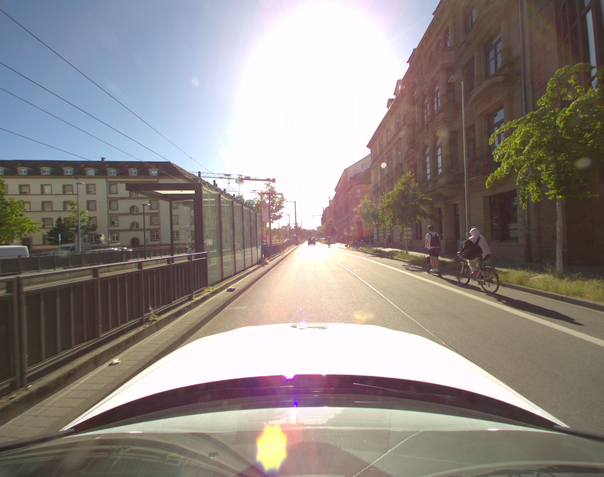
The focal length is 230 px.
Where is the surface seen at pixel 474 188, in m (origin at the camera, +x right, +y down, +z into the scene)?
(10.06, -2.89, 13.53)

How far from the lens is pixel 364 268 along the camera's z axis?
1144 centimetres

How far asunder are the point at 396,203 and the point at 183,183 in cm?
1365

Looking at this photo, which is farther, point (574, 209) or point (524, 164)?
point (574, 209)

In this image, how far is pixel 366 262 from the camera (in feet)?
45.9

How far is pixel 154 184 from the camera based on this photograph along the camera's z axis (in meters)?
5.69

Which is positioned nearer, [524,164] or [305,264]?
[524,164]

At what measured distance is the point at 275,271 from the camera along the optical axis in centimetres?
1054

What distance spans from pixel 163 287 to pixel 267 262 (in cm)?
885

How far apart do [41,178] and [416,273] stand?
6508cm

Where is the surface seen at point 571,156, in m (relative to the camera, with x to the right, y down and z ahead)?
(6.93, -2.09, 5.91)

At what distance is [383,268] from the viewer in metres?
11.2

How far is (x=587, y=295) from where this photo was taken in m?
5.19

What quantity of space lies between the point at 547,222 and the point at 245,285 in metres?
12.7

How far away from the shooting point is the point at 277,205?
18531 millimetres

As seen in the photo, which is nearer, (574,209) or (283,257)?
(574,209)

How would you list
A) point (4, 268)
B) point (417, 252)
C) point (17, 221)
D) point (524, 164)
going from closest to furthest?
point (524, 164), point (4, 268), point (417, 252), point (17, 221)

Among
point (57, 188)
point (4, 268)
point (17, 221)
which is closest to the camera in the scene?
point (4, 268)

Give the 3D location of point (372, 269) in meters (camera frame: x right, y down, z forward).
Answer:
(3.17, 1.53, 10.73)

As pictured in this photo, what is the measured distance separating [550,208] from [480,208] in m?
3.58

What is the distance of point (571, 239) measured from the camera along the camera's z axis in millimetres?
9025

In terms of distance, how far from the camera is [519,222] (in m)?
10.8

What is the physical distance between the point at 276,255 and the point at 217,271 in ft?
36.6
